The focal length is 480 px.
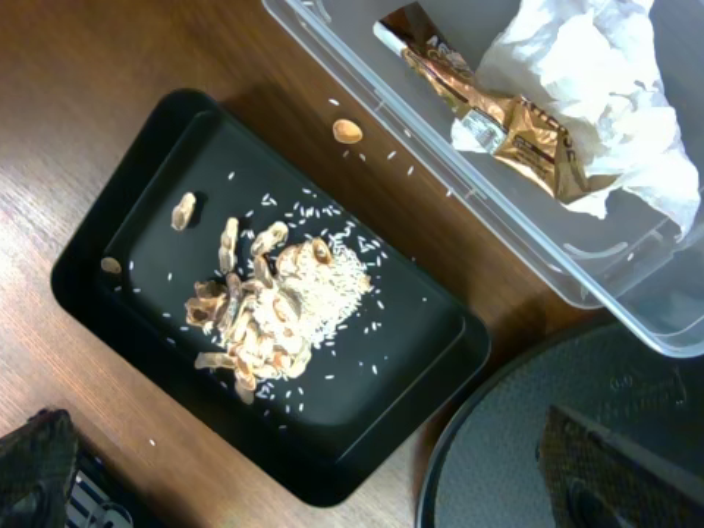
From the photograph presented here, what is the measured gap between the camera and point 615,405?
356 mm

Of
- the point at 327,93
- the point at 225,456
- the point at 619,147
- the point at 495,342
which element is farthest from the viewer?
the point at 225,456

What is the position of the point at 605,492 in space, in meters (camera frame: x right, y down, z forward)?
(0.040, 0.036, 0.079)

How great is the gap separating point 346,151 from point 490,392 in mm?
202

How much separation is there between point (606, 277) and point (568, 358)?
6.3 centimetres

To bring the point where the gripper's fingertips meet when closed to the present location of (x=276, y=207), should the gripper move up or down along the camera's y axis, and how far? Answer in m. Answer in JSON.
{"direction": "up", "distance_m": 0.075}

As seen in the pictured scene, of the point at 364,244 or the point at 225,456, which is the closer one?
the point at 364,244

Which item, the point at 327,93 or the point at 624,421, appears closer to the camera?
the point at 327,93

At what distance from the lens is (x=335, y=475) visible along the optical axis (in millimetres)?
371

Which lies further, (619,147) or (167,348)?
(167,348)

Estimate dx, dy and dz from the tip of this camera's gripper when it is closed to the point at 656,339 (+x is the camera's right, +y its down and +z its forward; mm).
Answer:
(156, 3, 148)

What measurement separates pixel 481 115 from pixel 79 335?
0.35 m

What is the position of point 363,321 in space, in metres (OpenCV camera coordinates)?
(0.007, 0.043, 0.357)

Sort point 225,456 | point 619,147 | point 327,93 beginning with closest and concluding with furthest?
1. point 619,147
2. point 327,93
3. point 225,456

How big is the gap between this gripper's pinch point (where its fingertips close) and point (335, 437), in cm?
30.1

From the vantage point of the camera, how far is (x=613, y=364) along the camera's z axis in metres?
0.35

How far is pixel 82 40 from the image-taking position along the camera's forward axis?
1.085 ft

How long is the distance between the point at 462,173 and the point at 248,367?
213 mm

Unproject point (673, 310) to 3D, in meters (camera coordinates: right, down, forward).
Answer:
(0.177, 0.026, 0.277)

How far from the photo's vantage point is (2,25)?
33.2cm

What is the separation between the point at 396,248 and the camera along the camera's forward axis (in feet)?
1.14

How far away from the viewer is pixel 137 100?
0.34 metres

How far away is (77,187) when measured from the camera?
13.87 inches

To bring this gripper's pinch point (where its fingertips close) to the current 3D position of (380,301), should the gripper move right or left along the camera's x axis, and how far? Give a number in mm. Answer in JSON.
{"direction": "right", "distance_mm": 29}

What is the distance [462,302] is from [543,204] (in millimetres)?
84

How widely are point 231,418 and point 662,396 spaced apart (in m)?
0.31

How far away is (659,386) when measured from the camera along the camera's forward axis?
35.1 centimetres
